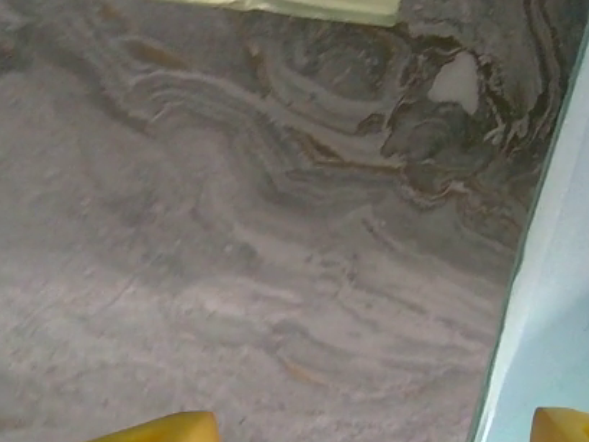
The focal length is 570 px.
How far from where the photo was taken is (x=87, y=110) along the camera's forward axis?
0.139 metres

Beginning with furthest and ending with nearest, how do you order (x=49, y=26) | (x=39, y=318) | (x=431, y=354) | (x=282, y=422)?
(x=431, y=354) > (x=282, y=422) > (x=39, y=318) > (x=49, y=26)

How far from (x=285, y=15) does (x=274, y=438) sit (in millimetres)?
146

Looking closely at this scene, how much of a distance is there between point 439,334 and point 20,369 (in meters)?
0.147

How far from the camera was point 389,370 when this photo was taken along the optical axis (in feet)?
0.720

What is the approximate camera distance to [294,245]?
0.178 meters

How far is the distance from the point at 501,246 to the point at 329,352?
81 millimetres

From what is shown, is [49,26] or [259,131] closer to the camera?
[49,26]

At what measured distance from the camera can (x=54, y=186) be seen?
143mm

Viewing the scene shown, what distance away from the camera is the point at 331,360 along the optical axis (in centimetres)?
20.4

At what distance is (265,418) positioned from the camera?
20.2cm

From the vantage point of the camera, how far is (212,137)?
15.4 cm

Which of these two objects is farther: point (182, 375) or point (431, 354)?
point (431, 354)

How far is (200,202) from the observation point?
0.523 feet

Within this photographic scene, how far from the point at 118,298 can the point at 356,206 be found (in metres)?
0.075

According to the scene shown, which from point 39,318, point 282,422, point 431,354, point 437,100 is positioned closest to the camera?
point 39,318

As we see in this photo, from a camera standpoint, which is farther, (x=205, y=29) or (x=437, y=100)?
(x=437, y=100)

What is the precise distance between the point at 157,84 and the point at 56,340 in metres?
0.074

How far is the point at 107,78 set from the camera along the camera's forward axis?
13.8 cm

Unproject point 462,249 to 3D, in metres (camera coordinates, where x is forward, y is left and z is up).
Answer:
(0.210, -0.064, -0.011)

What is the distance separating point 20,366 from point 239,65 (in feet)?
0.321

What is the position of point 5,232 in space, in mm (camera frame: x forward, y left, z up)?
(142, 68, -3)

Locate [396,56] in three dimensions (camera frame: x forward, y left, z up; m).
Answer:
(0.166, -0.030, 0.049)
